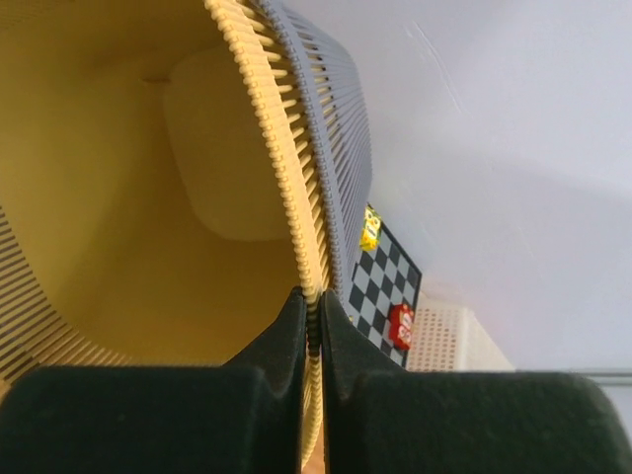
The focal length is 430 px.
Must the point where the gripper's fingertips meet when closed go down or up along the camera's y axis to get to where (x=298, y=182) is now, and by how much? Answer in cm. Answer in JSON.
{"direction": "up", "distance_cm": 3.6}

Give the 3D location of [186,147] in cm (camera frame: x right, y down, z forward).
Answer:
(-8.6, -5.9, 28.3)

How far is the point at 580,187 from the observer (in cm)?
61.3

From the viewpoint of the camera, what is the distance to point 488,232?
735 millimetres

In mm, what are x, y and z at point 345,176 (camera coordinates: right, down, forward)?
(10, -21, 149)

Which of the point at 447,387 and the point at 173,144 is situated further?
the point at 173,144

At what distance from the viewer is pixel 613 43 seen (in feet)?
1.53

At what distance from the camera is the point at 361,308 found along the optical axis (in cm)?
67.9

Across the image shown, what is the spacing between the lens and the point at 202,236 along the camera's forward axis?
0.29 meters

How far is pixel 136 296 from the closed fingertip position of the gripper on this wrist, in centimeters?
14.6

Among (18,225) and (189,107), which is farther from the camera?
(189,107)

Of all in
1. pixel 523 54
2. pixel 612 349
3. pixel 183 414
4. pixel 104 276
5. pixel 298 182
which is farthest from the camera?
pixel 612 349

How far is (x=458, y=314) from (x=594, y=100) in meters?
0.43

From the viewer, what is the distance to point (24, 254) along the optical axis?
8.59 inches

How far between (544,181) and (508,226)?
0.360 feet

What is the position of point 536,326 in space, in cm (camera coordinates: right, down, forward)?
(46.5, 18.8, 89.1)

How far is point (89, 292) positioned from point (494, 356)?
832 mm

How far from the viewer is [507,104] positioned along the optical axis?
554mm

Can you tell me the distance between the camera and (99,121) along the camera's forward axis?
0.25 meters

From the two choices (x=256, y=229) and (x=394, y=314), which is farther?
(x=394, y=314)

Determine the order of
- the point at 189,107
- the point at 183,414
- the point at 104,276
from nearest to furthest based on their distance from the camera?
the point at 183,414 < the point at 104,276 < the point at 189,107

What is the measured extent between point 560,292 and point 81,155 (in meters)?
0.82

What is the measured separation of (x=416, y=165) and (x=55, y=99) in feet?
1.76

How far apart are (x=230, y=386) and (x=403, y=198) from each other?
0.72 metres

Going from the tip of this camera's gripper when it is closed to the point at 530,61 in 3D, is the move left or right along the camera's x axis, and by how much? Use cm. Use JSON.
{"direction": "right", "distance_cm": 25.7}

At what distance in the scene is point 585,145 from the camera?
22.22 inches

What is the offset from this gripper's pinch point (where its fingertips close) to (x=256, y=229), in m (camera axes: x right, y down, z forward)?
(-0.039, -0.025, 0.137)
